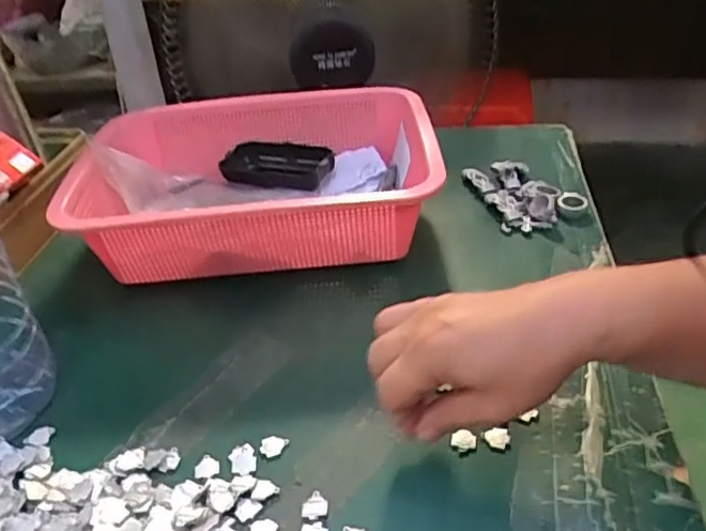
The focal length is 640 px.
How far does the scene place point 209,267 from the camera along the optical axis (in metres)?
0.507

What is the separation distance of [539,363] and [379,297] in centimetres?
20.8

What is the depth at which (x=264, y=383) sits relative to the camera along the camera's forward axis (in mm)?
422

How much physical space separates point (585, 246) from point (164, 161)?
1.353 ft

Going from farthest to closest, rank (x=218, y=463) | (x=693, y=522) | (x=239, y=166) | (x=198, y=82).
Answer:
(x=198, y=82), (x=239, y=166), (x=218, y=463), (x=693, y=522)

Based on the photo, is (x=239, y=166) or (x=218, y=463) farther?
(x=239, y=166)

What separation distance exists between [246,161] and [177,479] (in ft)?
1.139

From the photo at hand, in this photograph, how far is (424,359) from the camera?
31.4 centimetres

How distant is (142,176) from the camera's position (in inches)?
22.46

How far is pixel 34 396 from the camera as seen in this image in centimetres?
42.8

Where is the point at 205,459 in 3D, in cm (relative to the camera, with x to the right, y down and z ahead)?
(-8.7, 11.5, 37.7)

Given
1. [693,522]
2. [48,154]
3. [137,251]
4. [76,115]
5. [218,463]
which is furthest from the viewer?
[76,115]

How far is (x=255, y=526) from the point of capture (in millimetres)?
341

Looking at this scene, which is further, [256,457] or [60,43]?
[60,43]

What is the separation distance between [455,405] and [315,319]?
0.580 feet

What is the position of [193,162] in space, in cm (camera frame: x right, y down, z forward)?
(-16.5, -10.6, 65.9)

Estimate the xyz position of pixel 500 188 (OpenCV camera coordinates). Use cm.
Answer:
(13.9, -7.2, 60.3)

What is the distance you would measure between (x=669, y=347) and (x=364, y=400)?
7.21 inches

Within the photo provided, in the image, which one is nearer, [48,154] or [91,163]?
[91,163]

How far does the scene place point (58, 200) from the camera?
1.576 feet

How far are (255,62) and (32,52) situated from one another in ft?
3.877

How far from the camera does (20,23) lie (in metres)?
1.637

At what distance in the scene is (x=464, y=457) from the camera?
1.213 feet
